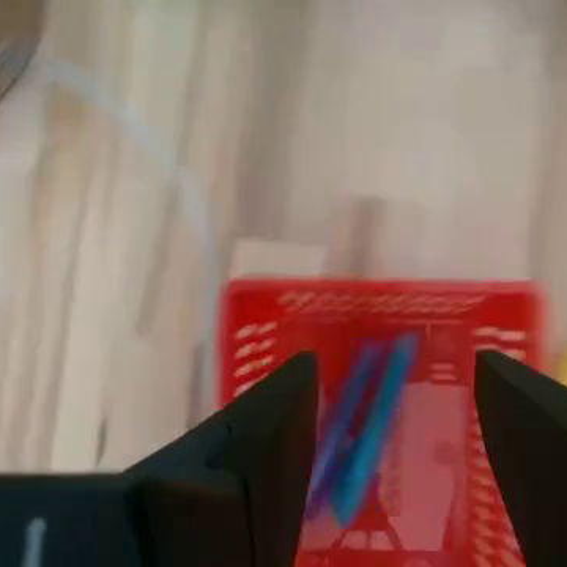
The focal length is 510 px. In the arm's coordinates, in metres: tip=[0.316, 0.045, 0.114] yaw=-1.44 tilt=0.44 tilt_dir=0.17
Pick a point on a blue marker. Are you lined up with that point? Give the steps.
Blue marker: at (374, 413)
Going straight down, the gripper lands at: (383, 356)
Offset right in the picture ≈ -0.004 m
Offset up in the picture ≈ -0.025 m
Picture right, in the arm's axes = (cos(yaw), sin(yaw)) = (cos(-1.44), sin(-1.44)) = (0.130, -0.991)
Picture up, in the arm's axes = (-sin(yaw), cos(yaw)) = (0.991, 0.130)
Move = offset right × picture right + offset up × picture up = -0.004 × (0.130, -0.991) + (-0.025) × (0.991, 0.130) = (-0.025, 0.001) m
New position = tip + move = (0.316, 0.045) + (-0.025, 0.001) = (0.291, 0.046) m
Distance to move = √((-0.025)² + 0.001²) = 0.025 m
Lined up (within 0.02 m)? 0.025 ≥ 0.02, so no
